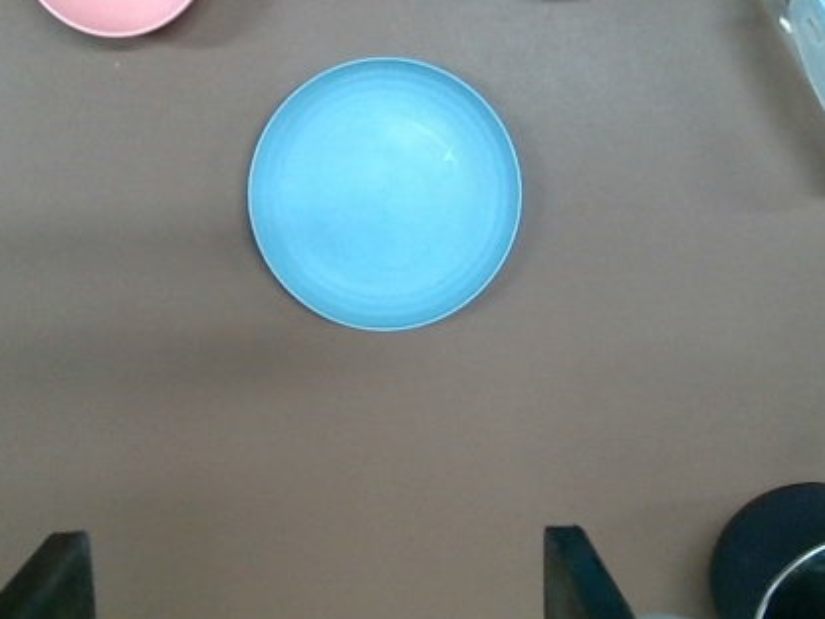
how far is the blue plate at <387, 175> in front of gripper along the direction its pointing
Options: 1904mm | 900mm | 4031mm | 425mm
425mm

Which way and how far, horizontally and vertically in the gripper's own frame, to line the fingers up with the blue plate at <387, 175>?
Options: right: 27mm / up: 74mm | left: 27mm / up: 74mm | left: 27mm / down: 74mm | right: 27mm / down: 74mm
right: 27mm / up: 74mm

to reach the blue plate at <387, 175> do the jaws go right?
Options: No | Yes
Yes

